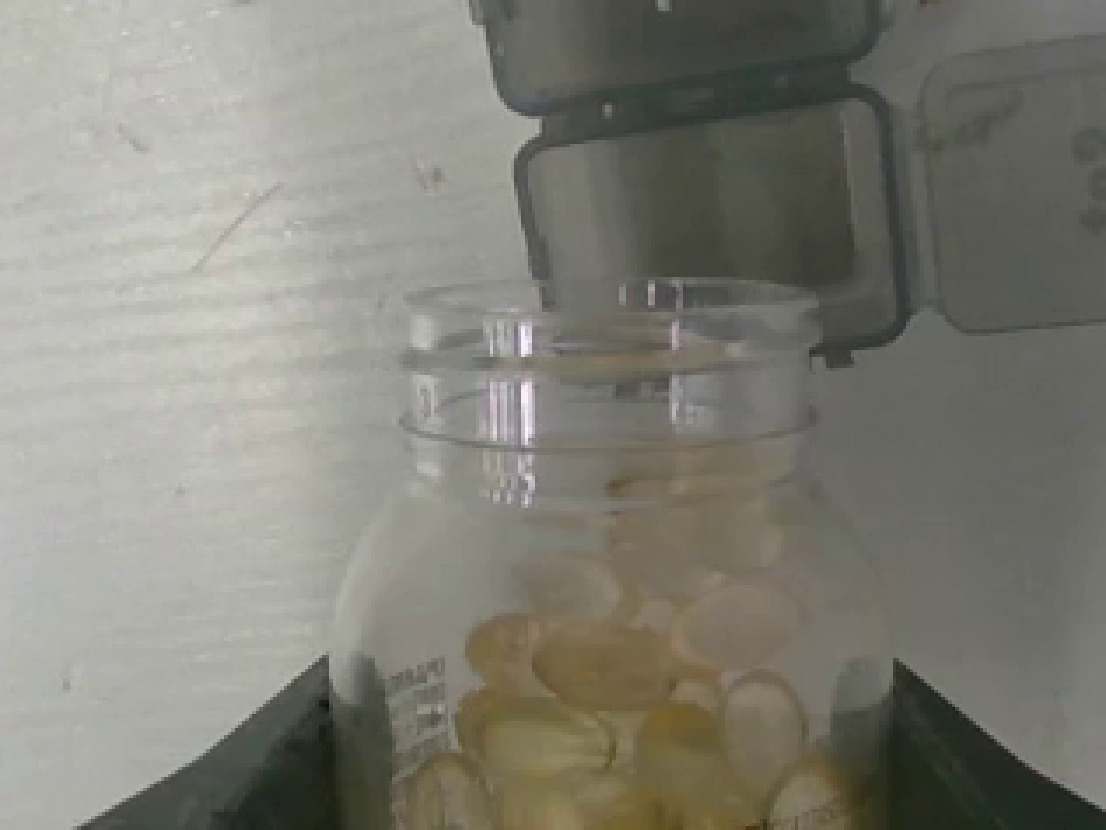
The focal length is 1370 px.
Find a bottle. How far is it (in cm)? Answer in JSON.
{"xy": [614, 649], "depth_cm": 10.7}
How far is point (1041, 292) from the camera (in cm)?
13.7
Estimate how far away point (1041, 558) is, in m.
0.172
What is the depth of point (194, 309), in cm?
16.8
